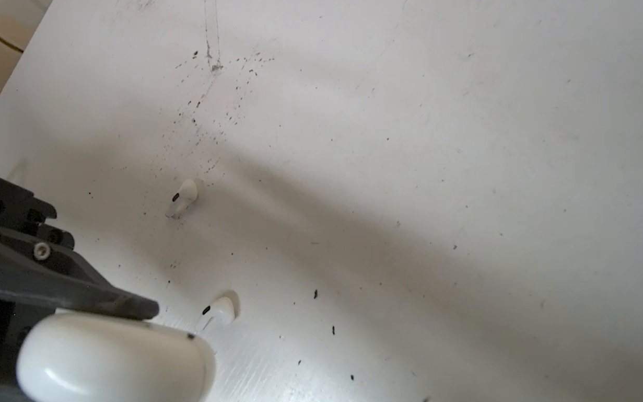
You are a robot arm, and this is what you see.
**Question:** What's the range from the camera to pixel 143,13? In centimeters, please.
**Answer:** ~35.6 centimeters

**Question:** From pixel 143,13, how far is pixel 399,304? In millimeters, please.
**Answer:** ~363 millimeters

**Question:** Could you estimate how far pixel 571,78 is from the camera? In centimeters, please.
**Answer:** ~19.7 centimeters

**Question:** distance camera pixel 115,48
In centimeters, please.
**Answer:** ~35.8 centimeters

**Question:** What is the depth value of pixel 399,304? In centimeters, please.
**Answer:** ~18.7 centimeters

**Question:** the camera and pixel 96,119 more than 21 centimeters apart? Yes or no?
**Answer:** yes

